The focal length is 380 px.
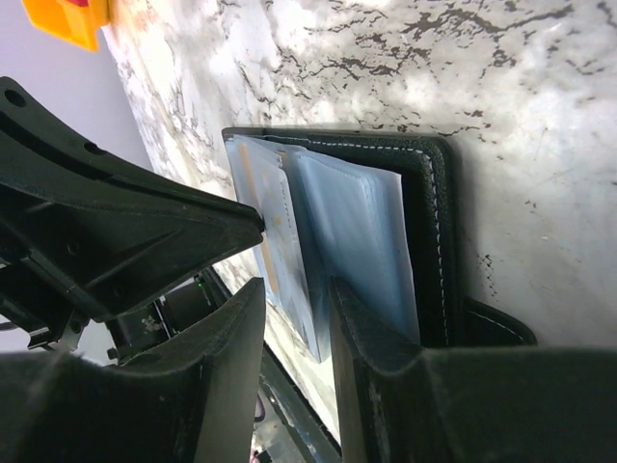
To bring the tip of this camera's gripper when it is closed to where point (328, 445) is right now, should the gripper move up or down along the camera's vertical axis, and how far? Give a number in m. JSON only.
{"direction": "down", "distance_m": 0.152}

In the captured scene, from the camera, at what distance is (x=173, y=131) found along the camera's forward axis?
36.1 centimetres

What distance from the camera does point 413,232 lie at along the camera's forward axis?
0.098 metres

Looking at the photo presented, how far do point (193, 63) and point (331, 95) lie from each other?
0.144 meters

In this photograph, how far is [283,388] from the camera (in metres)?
0.376

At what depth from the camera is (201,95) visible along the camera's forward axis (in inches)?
9.18

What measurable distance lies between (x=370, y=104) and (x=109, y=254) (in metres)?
0.133

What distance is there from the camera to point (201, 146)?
28.2cm

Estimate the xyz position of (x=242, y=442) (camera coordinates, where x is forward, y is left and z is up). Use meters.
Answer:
(0.090, 0.016, -0.050)

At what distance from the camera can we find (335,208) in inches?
4.78

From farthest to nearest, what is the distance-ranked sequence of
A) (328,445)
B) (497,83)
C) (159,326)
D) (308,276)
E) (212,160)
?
(159,326) → (328,445) → (212,160) → (308,276) → (497,83)

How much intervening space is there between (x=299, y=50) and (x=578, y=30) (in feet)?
0.270

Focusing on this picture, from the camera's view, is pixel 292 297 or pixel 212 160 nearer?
pixel 292 297

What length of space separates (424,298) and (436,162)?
0.131ft

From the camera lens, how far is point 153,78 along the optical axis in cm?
34.8

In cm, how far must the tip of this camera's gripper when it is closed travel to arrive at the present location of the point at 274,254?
3.9

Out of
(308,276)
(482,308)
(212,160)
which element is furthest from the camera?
(212,160)

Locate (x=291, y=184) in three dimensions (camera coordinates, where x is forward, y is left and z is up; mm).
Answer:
(139, 7, 18)

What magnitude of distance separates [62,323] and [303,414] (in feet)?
0.798

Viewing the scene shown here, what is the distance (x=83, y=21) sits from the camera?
382 mm

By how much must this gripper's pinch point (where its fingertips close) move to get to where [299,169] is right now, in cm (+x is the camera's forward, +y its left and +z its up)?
(-1.2, -0.2, 4.3)

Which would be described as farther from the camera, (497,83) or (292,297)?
(292,297)

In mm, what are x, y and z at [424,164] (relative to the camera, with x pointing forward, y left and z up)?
(85, -26, 16)

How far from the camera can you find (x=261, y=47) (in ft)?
0.458

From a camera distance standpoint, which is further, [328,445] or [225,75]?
[328,445]

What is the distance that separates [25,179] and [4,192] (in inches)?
0.45

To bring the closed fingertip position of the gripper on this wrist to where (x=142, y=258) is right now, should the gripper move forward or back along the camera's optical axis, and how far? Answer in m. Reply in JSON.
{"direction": "forward", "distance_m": 0.024}
